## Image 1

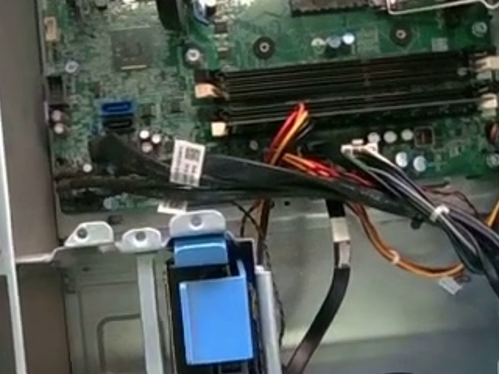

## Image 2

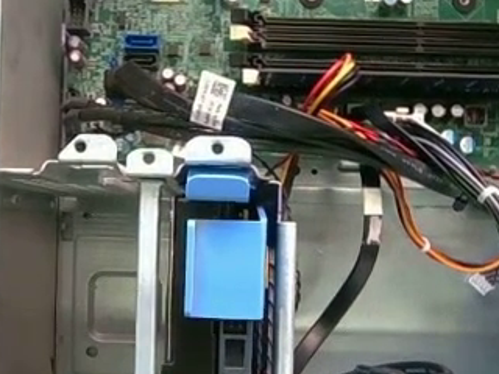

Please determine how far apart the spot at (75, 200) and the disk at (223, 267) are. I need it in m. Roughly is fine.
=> 0.17
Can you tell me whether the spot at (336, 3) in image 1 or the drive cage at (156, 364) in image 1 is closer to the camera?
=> drive cage at (156, 364) in image 1
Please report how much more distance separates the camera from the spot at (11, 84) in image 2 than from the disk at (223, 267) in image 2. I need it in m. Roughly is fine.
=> 0.07
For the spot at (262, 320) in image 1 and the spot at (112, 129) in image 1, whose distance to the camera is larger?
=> spot at (112, 129) in image 1
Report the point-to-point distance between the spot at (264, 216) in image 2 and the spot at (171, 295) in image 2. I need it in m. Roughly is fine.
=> 0.03
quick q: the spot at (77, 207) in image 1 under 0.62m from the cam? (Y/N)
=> Y
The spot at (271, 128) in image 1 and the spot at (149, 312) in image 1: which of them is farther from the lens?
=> spot at (271, 128) in image 1
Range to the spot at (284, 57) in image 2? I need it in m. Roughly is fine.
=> 0.30
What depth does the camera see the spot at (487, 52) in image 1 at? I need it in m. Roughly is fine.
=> 0.34
